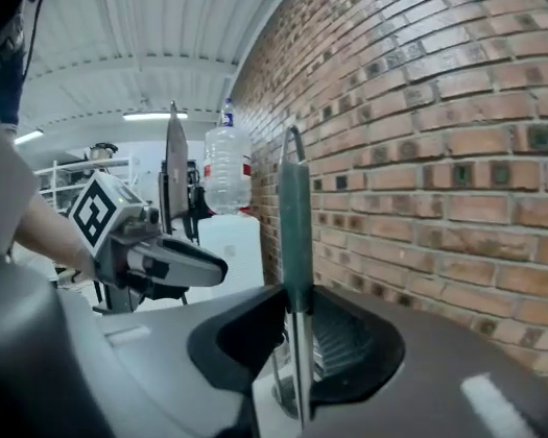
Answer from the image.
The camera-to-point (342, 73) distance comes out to 33.9 cm.
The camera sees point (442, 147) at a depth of 17.6 cm.
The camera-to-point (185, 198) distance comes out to 167.5 cm.
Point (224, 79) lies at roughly 200.9 cm from the camera.
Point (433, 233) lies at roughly 21.6 cm from the camera.
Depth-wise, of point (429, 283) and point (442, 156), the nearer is point (442, 156).
